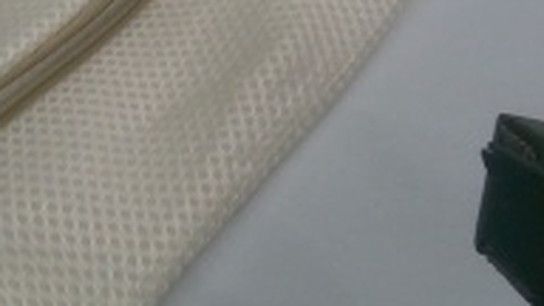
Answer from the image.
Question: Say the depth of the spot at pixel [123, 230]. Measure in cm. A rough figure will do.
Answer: 16 centimetres

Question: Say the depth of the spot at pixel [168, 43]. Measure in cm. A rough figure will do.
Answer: 19 centimetres

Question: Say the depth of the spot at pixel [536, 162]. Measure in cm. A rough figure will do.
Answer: 9 centimetres

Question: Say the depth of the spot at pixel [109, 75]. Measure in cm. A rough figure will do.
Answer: 18 centimetres

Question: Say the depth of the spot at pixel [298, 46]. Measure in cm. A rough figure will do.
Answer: 19 centimetres

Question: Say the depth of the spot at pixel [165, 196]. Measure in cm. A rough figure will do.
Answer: 16 centimetres

